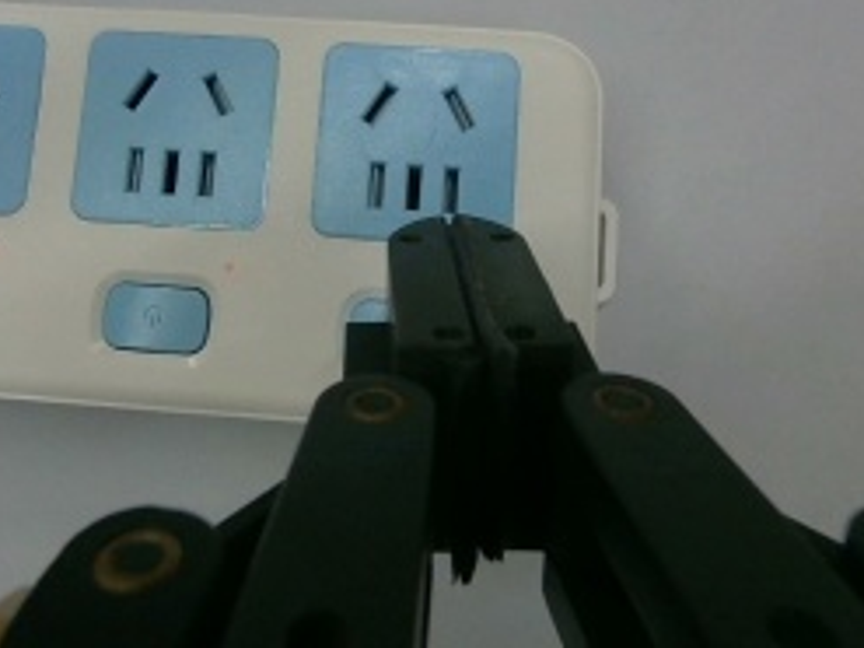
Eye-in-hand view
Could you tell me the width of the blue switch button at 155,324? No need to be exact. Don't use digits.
one centimetre

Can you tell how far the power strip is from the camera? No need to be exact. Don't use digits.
thirteen centimetres

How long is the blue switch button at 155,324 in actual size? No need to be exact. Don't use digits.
two centimetres

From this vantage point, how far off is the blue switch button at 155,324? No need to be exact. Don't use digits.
thirteen centimetres

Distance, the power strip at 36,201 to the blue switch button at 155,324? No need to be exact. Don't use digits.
three centimetres

